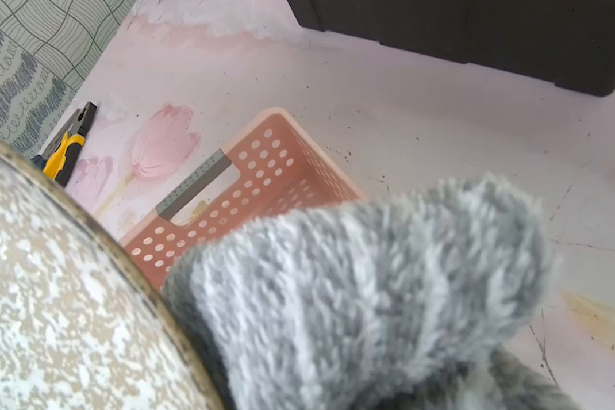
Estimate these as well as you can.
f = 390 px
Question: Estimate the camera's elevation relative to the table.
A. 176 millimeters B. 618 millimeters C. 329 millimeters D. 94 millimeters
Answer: C

